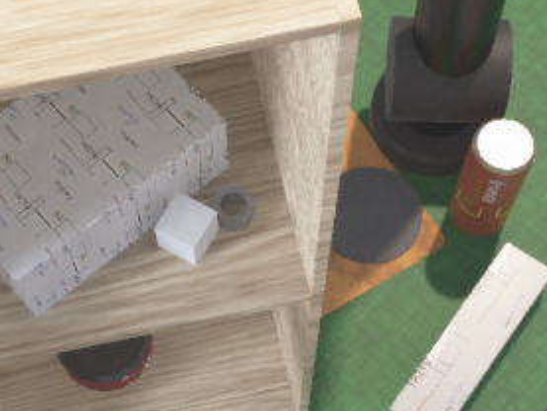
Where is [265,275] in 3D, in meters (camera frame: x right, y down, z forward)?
(-0.005, 0.044, 0.736)

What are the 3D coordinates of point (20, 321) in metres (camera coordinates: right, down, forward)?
(-0.159, 0.072, 0.722)

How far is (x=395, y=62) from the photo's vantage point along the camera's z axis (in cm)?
100.6

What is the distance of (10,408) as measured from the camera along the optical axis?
1.006 m

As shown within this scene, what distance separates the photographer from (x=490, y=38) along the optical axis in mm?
982

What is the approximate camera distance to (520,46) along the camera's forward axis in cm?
117.3

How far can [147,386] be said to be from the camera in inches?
39.99

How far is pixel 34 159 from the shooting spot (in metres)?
0.699

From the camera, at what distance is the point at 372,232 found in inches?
42.67

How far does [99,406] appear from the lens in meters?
1.008

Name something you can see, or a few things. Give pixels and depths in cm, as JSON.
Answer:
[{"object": "coaster", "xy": [374, 216], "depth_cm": 109.1}, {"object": "box", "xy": [468, 346], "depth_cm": 100.1}, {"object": "block", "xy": [186, 228], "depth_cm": 71.8}]
